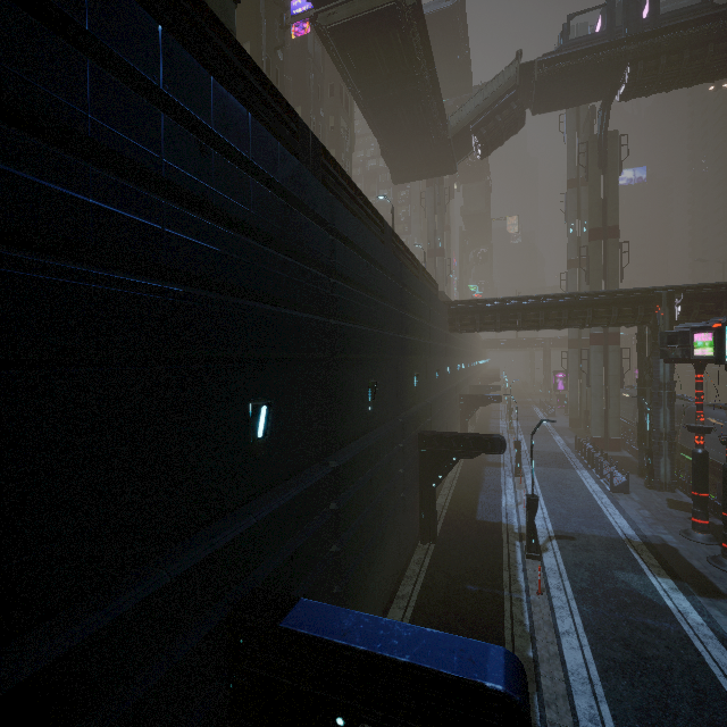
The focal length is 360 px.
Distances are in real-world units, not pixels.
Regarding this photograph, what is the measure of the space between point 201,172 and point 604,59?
34781mm

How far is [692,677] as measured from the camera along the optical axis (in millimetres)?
9250

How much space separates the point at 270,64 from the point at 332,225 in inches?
887

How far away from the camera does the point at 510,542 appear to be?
53.0 ft

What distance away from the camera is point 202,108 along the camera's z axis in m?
4.47

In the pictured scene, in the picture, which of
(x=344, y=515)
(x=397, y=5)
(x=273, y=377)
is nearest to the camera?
(x=273, y=377)

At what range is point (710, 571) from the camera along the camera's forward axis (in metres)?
13.7

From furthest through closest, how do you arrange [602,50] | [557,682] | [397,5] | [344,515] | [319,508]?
[602,50]
[397,5]
[557,682]
[344,515]
[319,508]

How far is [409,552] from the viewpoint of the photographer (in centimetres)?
1525

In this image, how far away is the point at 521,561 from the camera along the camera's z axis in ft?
48.1

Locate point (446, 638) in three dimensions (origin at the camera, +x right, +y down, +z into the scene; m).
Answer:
(0.97, 3.20, 4.23)

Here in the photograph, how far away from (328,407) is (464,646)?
5017 millimetres

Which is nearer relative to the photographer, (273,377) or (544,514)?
(273,377)

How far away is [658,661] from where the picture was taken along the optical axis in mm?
9750

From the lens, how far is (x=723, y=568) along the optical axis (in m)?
13.8

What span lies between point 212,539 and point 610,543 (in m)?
17.9

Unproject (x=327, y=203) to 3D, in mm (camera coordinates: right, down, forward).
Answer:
(-763, -3401, 7746)

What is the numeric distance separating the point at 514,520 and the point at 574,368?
95.1ft

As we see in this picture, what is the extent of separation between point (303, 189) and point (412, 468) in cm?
1167

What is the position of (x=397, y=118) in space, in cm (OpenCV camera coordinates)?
(251, -1831, 2719)

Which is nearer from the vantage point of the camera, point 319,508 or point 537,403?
point 319,508

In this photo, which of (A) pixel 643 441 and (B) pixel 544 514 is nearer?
(B) pixel 544 514

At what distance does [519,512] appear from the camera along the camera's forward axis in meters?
19.1
